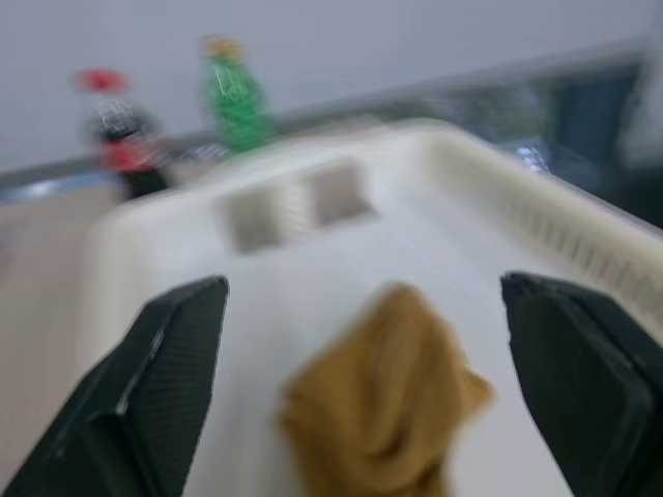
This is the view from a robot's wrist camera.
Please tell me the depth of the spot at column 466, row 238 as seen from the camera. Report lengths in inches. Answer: 10.9in
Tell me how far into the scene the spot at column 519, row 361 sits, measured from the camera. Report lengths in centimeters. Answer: 9.1cm
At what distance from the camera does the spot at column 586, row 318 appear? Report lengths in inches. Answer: 2.7in
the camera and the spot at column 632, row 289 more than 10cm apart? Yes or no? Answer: yes
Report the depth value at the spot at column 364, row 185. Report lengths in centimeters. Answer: 32.7cm
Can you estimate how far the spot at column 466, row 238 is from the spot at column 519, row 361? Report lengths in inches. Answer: 7.6in
